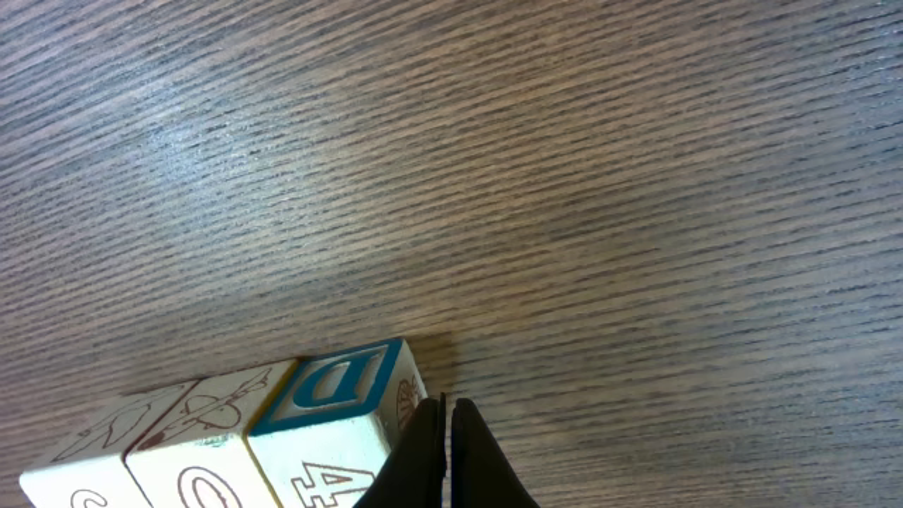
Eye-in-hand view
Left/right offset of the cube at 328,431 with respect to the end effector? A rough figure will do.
23 millimeters to the left
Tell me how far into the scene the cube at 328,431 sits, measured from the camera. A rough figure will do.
90 millimeters
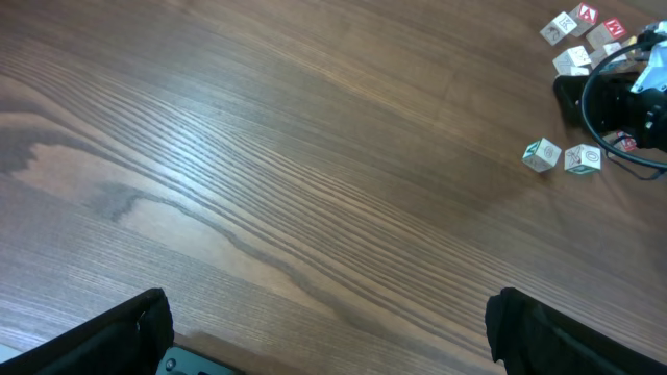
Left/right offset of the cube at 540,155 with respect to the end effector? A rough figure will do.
267 millimeters to the right
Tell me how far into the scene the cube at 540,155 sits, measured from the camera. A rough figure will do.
436 millimeters
